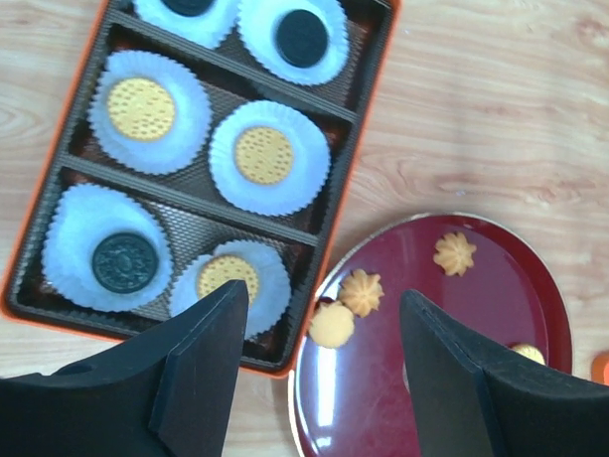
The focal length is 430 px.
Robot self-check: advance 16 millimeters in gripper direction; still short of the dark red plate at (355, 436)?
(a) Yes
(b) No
a
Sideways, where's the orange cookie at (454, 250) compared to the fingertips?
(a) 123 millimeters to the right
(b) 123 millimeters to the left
a
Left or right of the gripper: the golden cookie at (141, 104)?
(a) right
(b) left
b
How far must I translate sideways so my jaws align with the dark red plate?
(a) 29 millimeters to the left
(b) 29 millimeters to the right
b
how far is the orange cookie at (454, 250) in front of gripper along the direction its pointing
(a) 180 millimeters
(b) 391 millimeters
a
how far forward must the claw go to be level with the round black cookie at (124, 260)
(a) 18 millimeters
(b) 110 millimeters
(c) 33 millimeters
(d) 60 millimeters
b
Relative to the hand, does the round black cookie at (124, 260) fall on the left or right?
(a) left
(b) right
a
